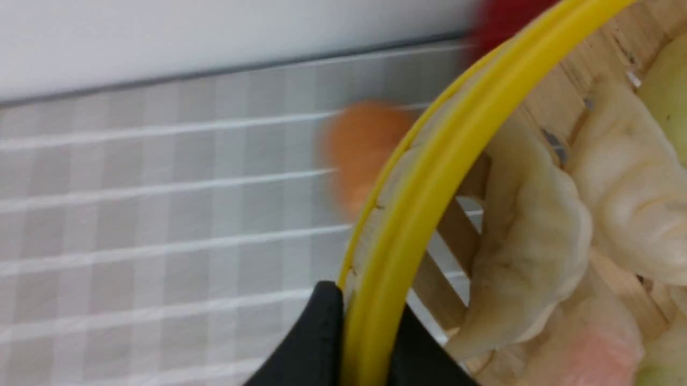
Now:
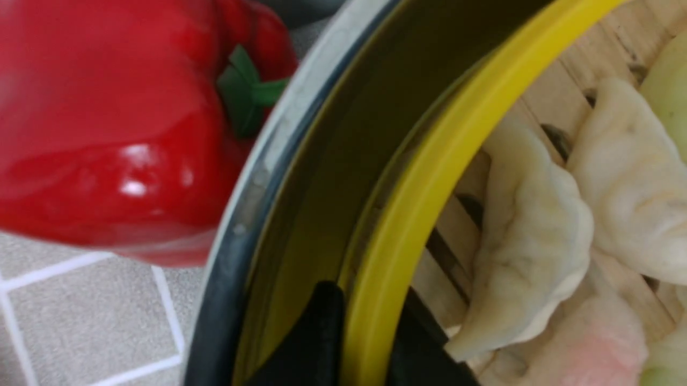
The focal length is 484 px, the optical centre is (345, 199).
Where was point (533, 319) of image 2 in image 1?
moved
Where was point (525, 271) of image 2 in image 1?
moved
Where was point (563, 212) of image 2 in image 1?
moved
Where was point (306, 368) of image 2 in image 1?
on the gripper
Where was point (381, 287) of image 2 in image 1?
moved
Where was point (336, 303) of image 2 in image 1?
on the gripper
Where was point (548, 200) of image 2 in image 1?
moved
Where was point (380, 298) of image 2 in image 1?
moved
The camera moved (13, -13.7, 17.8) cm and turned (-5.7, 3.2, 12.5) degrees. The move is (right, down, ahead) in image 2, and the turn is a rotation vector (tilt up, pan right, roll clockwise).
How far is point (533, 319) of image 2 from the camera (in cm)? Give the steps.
In image 1: it moved, so can't triangulate
Estimated depth ≈ 11.3 cm
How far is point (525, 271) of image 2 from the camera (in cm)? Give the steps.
In image 1: it moved, so can't triangulate
Estimated depth ≈ 11.4 cm
